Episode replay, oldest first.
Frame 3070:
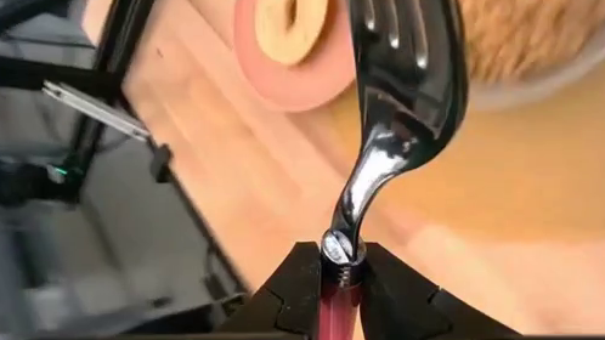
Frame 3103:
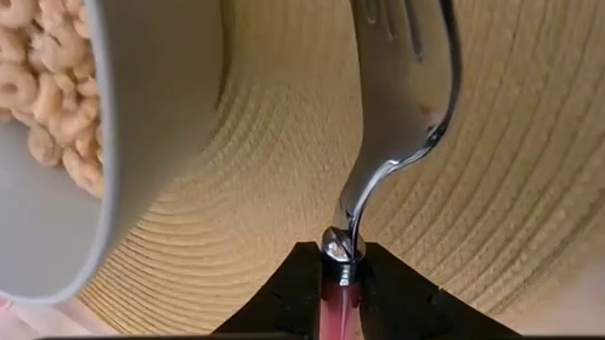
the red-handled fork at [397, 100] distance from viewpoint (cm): 10.8
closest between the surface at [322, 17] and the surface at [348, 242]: surface at [348, 242]
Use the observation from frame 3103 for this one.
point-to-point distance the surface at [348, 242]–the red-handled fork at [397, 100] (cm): 4.2
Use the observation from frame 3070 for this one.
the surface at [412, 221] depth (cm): 35.2
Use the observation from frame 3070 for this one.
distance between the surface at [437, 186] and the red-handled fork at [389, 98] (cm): 26.0
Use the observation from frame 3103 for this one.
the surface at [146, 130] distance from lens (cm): 9.3
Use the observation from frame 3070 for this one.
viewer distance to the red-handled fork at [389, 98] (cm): 9.7
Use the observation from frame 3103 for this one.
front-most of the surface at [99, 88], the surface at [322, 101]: surface at [99, 88]
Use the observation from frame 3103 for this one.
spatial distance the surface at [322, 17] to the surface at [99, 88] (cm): 6.7
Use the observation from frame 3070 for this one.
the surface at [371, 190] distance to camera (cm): 9.5
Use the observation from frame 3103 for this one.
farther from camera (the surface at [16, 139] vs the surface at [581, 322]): surface at [16, 139]
